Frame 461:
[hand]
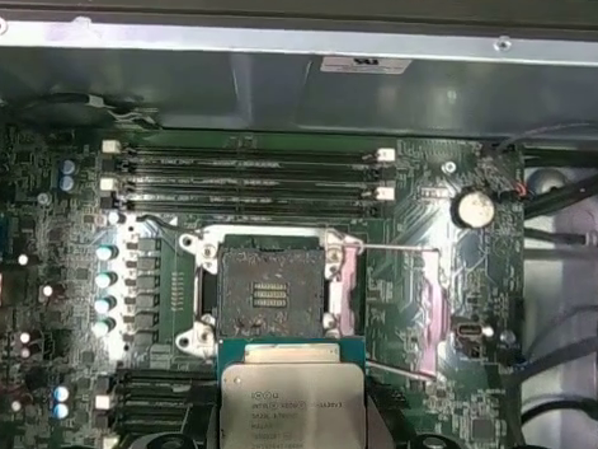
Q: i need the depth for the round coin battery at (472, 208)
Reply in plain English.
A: The round coin battery at (472, 208) sits about 28.0 cm away.
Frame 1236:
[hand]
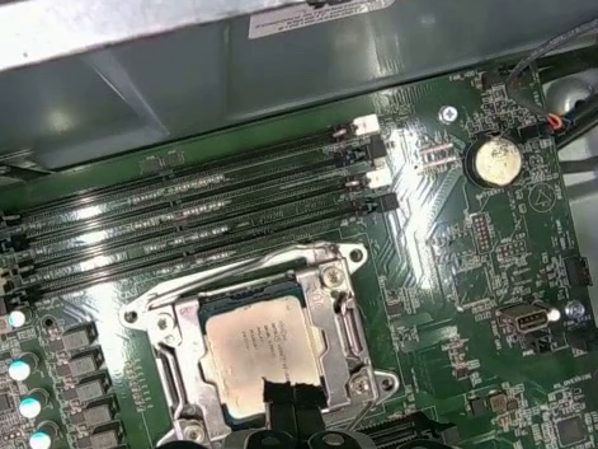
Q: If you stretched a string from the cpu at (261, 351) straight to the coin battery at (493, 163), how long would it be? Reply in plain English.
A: 12.2 cm
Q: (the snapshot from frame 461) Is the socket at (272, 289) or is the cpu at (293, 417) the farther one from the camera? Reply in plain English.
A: The farther one is the socket.
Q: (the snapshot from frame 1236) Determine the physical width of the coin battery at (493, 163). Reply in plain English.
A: I'd put it at 2.4 cm.
